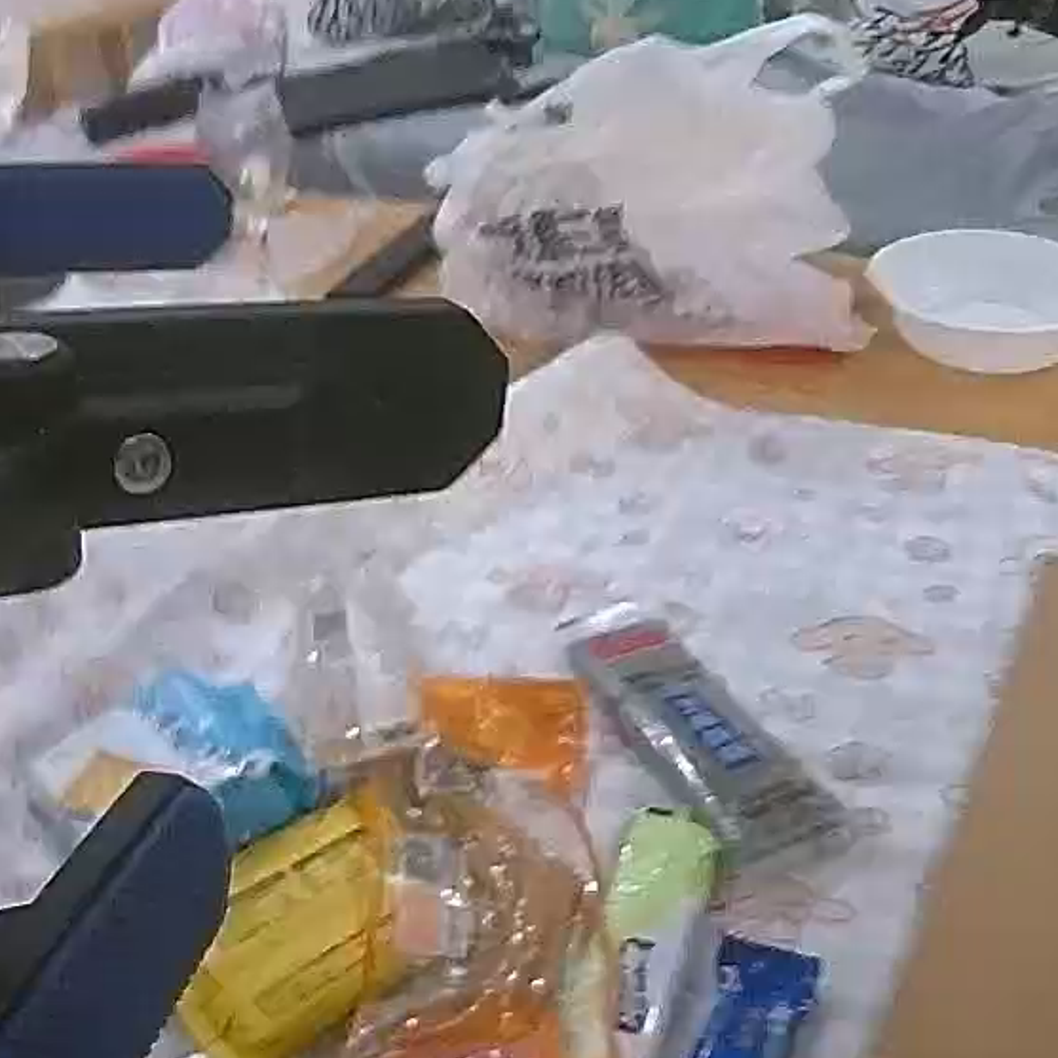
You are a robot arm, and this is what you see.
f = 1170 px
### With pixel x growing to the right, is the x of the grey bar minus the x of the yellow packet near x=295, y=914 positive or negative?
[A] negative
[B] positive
B

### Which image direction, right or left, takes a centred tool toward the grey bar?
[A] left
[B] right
B

